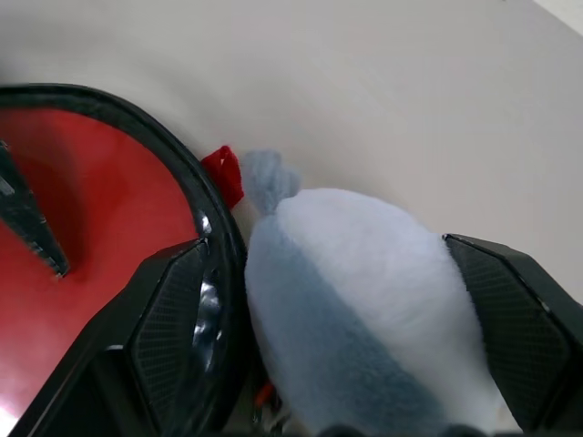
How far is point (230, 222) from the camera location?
13.6 cm

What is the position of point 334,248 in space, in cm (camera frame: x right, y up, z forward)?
(1.2, -0.7, 9.1)

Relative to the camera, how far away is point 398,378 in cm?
7.6

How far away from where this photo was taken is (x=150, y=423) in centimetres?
6.3

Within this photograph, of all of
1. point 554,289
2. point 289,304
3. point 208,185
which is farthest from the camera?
point 208,185

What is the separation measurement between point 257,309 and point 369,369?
0.118 feet

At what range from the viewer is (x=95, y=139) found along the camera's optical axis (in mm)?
146

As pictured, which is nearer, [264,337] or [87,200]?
[264,337]

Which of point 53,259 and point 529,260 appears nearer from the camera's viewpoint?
point 529,260

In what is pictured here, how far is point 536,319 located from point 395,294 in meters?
0.028

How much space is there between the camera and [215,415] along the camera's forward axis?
0.319 feet

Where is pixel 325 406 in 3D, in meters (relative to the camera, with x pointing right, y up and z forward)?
(0.009, -0.043, 0.082)

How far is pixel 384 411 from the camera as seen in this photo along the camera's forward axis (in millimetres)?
74

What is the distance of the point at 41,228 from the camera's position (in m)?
0.121

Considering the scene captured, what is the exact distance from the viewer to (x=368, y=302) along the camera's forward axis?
3.26 inches

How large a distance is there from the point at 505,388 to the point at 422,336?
18mm

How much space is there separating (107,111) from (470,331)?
153mm

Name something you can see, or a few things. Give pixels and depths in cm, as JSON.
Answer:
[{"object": "grey-white plush toy", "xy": [364, 274], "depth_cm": 8.7}]
